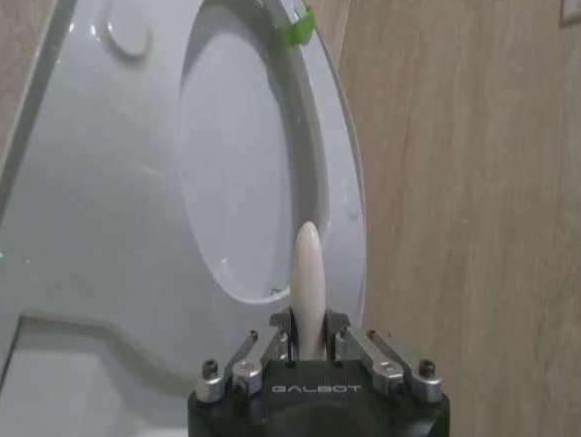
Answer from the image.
**How far back from the lens is the lid at pixel (243, 177)?
(A) 23 cm (B) 41 cm (C) 72 cm**
B

**How far back from the lens is the point at (240, 164)?
(A) 40 cm (B) 10 cm (C) 26 cm (D) 16 cm**
A

**How far back from the lens is the point at (544, 426)?
(A) 92 cm (B) 318 cm (C) 171 cm (D) 50 cm**
D

**How far back from the lens is the point at (174, 128)?
(A) 14 cm (B) 26 cm**
B

**How far back from the lens is the point at (417, 43)?
(A) 168 cm (B) 661 cm (C) 85 cm (D) 334 cm**
C

**How far back from the lens is the point at (292, 379)?
(A) 29 cm (B) 13 cm (C) 19 cm (D) 9 cm**
B

